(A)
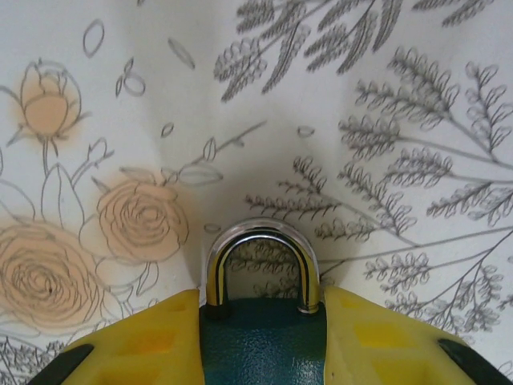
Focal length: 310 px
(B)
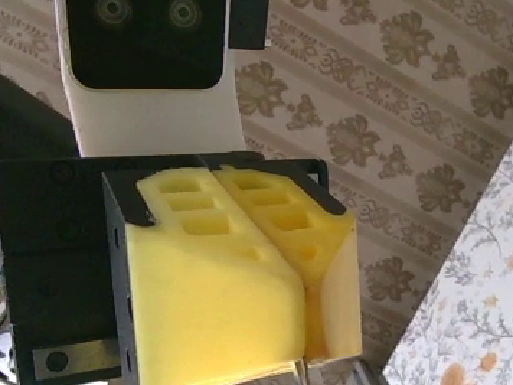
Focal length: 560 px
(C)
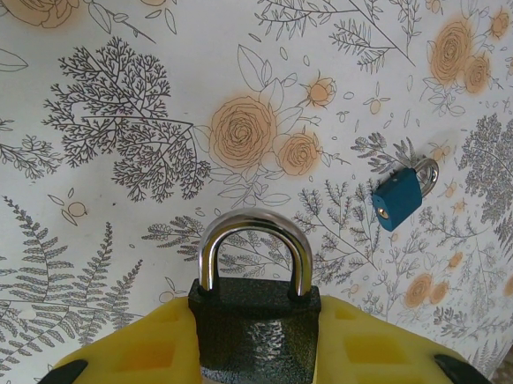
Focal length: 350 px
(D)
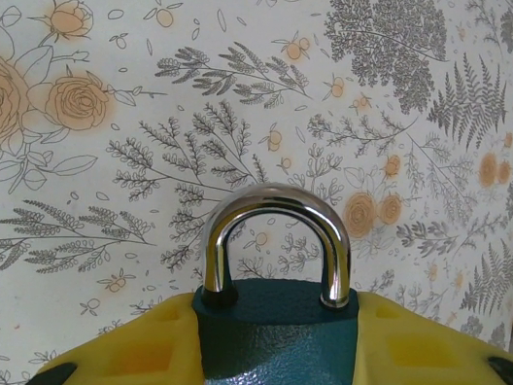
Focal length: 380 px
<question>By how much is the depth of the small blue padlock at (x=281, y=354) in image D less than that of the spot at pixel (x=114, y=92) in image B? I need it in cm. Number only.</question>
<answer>9.0</answer>
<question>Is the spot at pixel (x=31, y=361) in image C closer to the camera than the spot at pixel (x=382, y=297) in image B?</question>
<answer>Yes</answer>
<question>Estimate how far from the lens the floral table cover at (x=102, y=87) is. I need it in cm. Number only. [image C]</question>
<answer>14.7</answer>
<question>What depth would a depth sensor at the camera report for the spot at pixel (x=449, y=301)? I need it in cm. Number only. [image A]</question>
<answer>9.5</answer>
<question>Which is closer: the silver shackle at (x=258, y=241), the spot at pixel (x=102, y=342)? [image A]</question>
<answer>spot at pixel (x=102, y=342)</answer>
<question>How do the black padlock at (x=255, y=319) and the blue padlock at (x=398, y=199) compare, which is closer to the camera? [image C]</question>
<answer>black padlock</answer>
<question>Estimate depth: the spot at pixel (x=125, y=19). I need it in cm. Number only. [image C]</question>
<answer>14.3</answer>
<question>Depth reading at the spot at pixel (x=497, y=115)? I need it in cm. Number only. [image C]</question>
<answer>30.4</answer>
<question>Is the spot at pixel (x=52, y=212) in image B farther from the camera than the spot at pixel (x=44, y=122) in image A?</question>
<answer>Yes</answer>
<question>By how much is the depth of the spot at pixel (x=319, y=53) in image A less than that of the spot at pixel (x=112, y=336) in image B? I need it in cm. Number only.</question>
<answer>9.2</answer>
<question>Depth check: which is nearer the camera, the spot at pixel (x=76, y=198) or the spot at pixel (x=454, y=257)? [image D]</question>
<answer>spot at pixel (x=76, y=198)</answer>
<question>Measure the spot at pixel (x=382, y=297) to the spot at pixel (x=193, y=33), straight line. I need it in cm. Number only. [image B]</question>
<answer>64.9</answer>
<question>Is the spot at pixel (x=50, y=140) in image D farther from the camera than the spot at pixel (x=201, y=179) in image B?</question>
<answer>Yes</answer>
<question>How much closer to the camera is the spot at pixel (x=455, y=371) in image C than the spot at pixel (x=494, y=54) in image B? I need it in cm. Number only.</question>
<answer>65.4</answer>
